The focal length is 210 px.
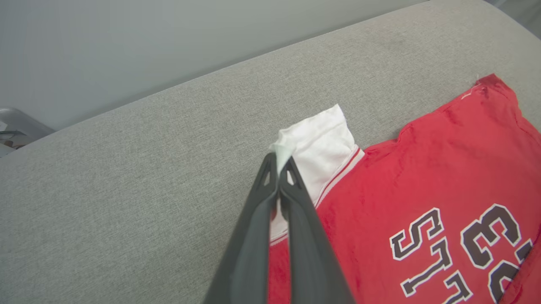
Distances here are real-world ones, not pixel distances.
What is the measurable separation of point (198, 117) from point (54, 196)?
0.522 feet

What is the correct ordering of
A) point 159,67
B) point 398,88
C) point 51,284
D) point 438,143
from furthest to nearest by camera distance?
point 159,67 > point 398,88 > point 438,143 > point 51,284

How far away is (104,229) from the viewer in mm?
179

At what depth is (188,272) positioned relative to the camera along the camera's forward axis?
0.556ft

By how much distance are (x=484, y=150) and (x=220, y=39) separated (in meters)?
0.462

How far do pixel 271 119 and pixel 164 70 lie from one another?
1.069ft

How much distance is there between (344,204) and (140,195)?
19.3 cm

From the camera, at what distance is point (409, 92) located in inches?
10.40

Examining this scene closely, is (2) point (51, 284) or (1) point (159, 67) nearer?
(2) point (51, 284)

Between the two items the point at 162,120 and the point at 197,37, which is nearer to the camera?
the point at 162,120

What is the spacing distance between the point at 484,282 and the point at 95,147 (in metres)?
0.404

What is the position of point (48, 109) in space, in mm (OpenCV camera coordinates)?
(-441, -71, 389)

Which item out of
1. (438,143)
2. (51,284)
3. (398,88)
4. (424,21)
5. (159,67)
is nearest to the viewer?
(51,284)

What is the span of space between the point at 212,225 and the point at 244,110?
128 millimetres

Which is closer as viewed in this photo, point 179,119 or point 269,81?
point 179,119

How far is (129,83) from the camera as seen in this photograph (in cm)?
42.4

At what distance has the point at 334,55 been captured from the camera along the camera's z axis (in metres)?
0.289

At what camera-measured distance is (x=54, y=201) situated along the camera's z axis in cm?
18.9

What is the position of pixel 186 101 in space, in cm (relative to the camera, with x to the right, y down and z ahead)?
(-9.9, -5.3, 24.7)

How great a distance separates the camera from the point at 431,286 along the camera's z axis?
172 millimetres

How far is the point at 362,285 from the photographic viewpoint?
16.8cm

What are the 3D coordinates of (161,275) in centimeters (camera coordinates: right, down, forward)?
(-9.0, 10.9, 16.7)

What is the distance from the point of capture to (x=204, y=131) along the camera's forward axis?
226 millimetres
